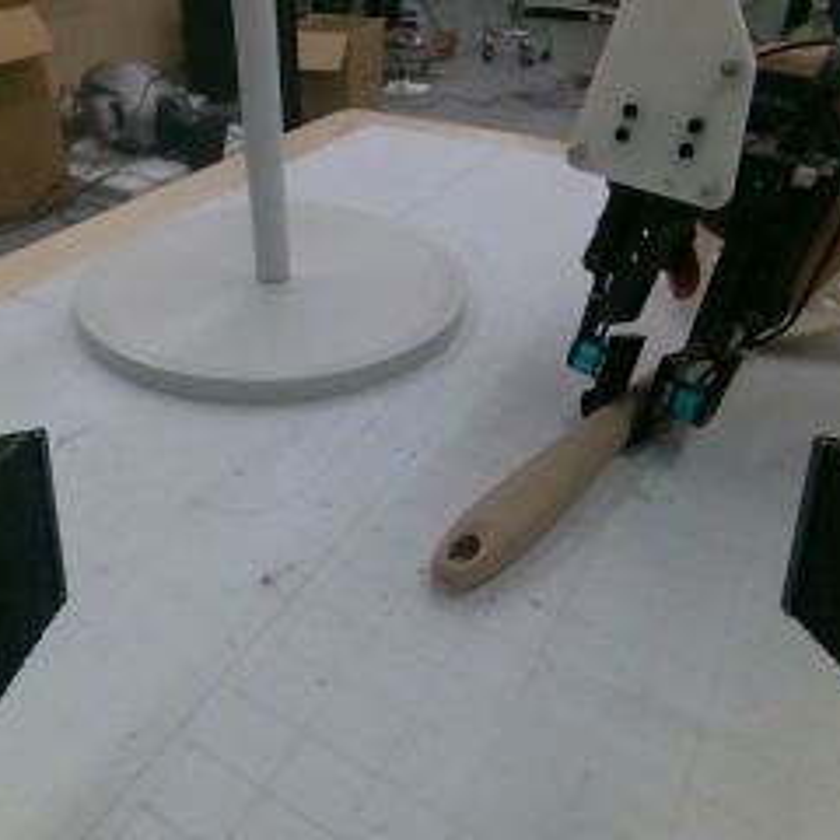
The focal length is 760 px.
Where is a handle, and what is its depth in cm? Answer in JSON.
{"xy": [519, 509], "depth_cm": 26.2}
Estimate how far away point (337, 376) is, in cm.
34.5
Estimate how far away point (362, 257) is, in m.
0.446
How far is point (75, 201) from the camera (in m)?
2.266
